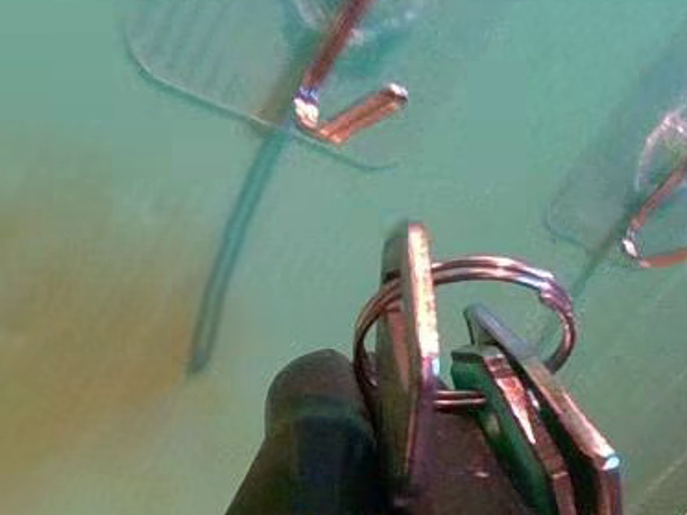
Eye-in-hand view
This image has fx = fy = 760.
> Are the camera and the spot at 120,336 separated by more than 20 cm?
No
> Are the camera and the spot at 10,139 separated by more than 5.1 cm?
Yes
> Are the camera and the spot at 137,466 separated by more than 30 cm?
No
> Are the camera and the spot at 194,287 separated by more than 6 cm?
Yes
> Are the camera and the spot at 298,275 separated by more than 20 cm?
No
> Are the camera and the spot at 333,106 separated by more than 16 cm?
No
